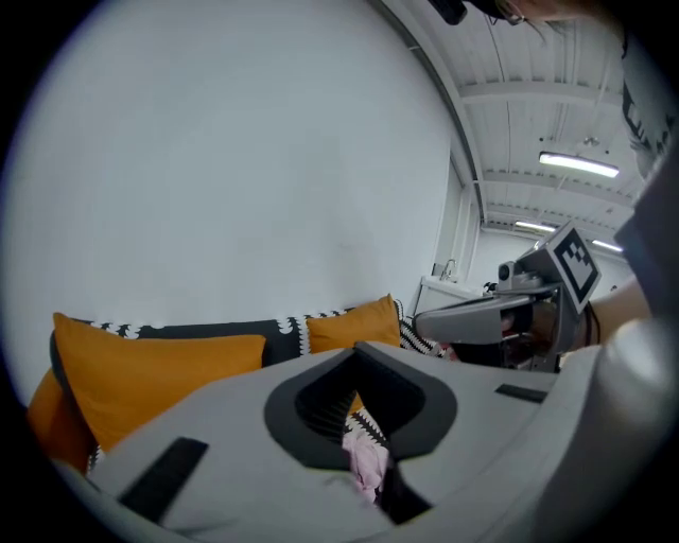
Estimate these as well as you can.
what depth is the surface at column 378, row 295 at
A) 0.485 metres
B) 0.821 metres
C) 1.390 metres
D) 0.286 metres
B
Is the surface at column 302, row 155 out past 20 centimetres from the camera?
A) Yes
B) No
A
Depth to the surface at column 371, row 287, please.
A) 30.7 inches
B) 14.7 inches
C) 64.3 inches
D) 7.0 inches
A
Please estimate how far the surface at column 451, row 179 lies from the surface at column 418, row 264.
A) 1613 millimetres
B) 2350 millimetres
A
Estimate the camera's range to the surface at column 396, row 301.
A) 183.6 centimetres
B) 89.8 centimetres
B
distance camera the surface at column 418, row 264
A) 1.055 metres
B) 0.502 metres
A
